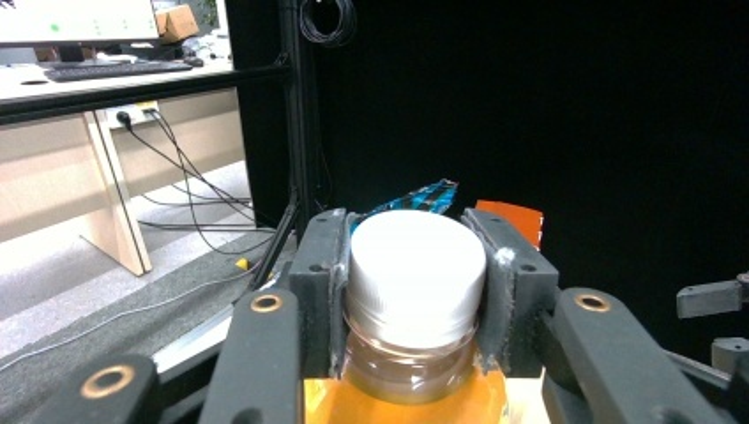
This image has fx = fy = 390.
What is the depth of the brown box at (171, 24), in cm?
169.4
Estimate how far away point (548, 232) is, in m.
1.080
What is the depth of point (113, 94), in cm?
84.4
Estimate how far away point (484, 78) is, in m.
1.014
